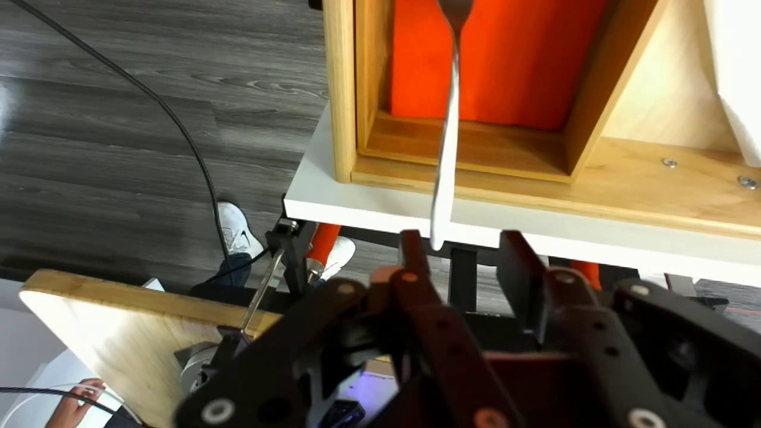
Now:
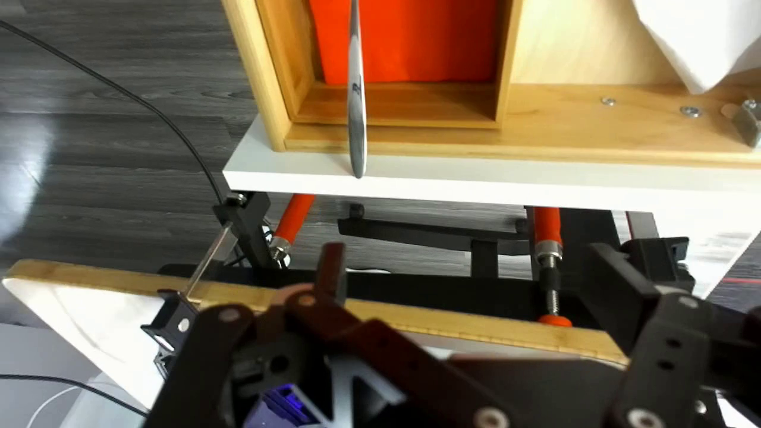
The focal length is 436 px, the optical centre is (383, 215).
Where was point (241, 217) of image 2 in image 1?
[294, 246]
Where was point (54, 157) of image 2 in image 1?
[15, 124]
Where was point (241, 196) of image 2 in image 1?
[294, 223]
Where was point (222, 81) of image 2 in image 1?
[215, 66]
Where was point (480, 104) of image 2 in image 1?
[551, 155]
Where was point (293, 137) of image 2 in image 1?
[360, 170]
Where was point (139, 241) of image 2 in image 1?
[102, 220]
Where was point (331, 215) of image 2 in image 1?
hidden
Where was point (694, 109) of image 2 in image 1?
[751, 180]
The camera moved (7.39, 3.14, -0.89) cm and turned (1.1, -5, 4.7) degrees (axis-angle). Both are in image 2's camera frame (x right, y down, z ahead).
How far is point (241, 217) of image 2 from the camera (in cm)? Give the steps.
In image 1: (294, 246)
Lens distortion: small
Corrected for the turn = (294, 246) rotated by (-1.1, 5, -4.7) degrees = (336, 260)
Disparity in x = 336 - 241 = 95 px
Pixels from centre = 336 - 383 = -47 px
Depth = (focal length * move right - pixels from centre * move ahead) / disparity = (436 * 7.39 - (-47) * (-0.89)) / 95 = (3222.04 - 41.83) / 95 = 3180.21 / 95 = 33.5 cm
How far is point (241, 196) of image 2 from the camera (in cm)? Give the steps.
In image 1: (294, 223)
Lens distortion: small
Corrected for the turn = (294, 223) rotated by (-1.1, 5, -4.7) degrees = (334, 237)
Disparity in x = 334 - 241 = 93 px
Pixels from centre = 334 - 383 = -49 px
Depth = (focal length * move right - pixels from centre * move ahead) / disparity = (436 * 7.39 - (-49) * (-0.89)) / 93 = (3222.04 - 43.61) / 93 = 3178.43 / 93 = 34.2 cm
